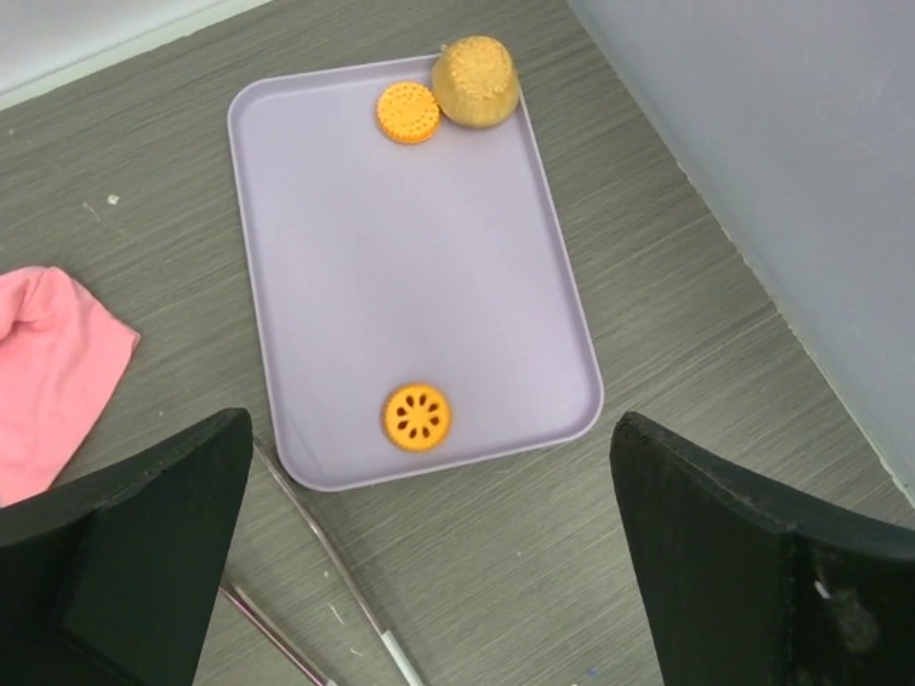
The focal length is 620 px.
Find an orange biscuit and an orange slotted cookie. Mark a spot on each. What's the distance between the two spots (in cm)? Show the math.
Orange biscuit: pixel (409, 113), depth ≈ 46.2 cm
Orange slotted cookie: pixel (416, 418), depth ≈ 41.1 cm
Offset across the image ≈ 22.2 cm
Depth offset = 46.2 - 41.1 = 5.1 cm
Total distance = √(offset across the image² + depth offset²) = √(22.2² + 5.1²) = 22.8 cm
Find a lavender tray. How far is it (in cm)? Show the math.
Pixel: (412, 273)
Opposite edges: (384, 62), (447, 467)
Span in pixels = √((447 - 384)² + (467 - 62)²) = 410 px
Actual span ≈ 31.1 cm
Depth = focal length · actual span / span in pixels = 620 · 31.1 / 410 = 47.0 cm
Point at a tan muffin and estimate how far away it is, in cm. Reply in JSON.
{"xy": [476, 79], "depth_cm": 44.4}
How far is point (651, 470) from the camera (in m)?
0.12
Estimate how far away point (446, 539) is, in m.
0.41
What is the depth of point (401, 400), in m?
0.41
